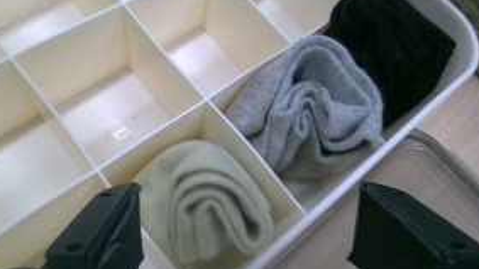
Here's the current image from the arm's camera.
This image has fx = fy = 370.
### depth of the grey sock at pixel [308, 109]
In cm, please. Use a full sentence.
The grey sock at pixel [308, 109] has a depth from the camera of 15.9cm.

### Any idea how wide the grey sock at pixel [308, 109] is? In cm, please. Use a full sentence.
Side to side, the width of the grey sock at pixel [308, 109] is about 5.4cm.

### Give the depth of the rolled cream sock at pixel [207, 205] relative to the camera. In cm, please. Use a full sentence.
From where the picture was taken, the rolled cream sock at pixel [207, 205] is about 12.5cm away.

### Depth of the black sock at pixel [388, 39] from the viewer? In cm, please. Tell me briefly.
The black sock at pixel [388, 39] sits 16.6cm from the camera.

